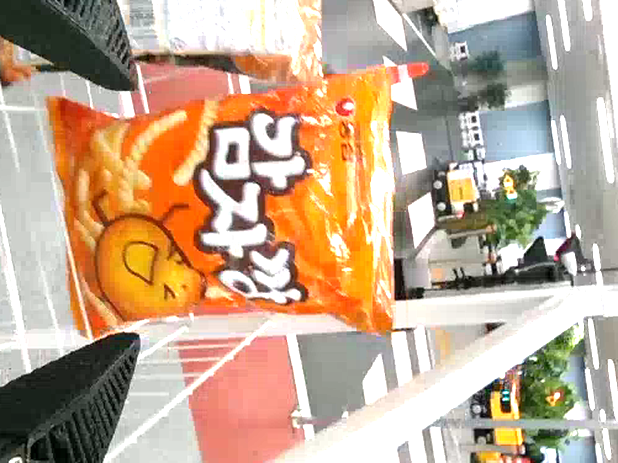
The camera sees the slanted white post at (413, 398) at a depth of 20.7 cm.
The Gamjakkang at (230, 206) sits 29.3 cm from the camera.
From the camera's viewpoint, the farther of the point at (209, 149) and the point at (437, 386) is the point at (209, 149).
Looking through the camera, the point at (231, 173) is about 29.4 cm away.
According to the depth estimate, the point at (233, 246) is 29.3 cm from the camera.
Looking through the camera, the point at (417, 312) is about 35.4 cm away.
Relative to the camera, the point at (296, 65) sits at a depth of 33.1 cm.
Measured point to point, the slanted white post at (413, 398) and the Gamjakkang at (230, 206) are 15.2 cm apart.
